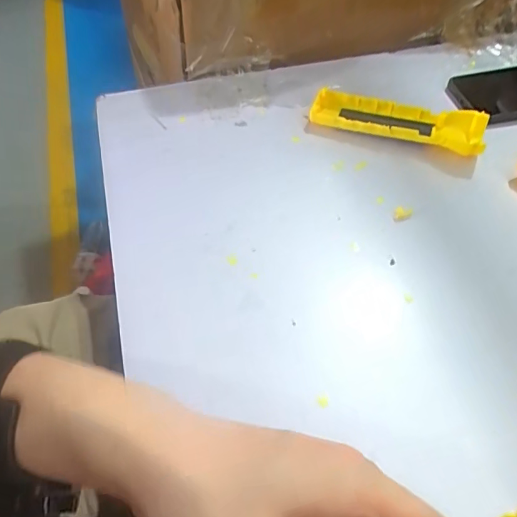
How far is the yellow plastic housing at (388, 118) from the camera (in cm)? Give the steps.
Edge pixels: (309, 108), (483, 135)
Actual size ≈ 16.7 cm
Apparent size = √((483 − 309)² + (135 − 108)²) = 176 px
Focal length ≈ 460 px
Depth = focal length × actual size ÷ apparent size = 460 × 16.7 ÷ 176 = 43.6 cm
